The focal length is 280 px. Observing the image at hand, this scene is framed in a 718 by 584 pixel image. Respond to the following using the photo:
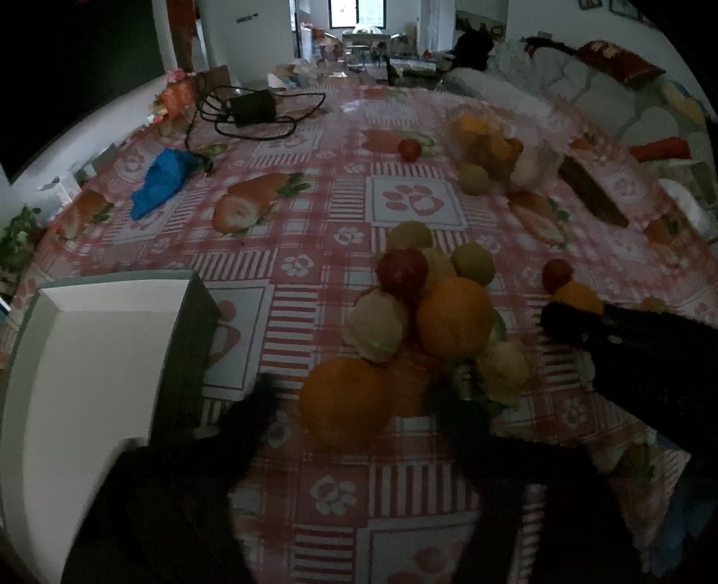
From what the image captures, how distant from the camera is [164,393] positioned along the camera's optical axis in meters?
0.088

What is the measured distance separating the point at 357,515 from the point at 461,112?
31.8 centimetres

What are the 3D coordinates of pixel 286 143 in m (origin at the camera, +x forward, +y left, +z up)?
(0.267, 0.074, 0.184)

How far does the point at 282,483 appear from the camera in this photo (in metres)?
0.097

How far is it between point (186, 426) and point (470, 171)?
0.848ft

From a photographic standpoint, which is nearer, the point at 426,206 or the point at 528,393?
the point at 528,393

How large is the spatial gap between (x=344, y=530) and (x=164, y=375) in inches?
3.80

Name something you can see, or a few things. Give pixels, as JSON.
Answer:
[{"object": "window", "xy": [354, 6]}]

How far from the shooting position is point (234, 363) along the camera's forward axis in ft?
0.420

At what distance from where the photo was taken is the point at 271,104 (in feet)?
1.040

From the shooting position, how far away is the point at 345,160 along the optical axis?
23.8cm

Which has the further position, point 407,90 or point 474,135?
point 407,90

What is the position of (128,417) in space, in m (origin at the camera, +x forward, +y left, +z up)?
(0.105, 0.123, -0.061)

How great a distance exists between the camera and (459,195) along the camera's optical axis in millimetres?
206

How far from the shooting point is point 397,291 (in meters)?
0.119

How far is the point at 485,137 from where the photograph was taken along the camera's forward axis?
20.8 cm

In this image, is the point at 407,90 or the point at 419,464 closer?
the point at 419,464

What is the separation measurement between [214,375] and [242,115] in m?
0.375
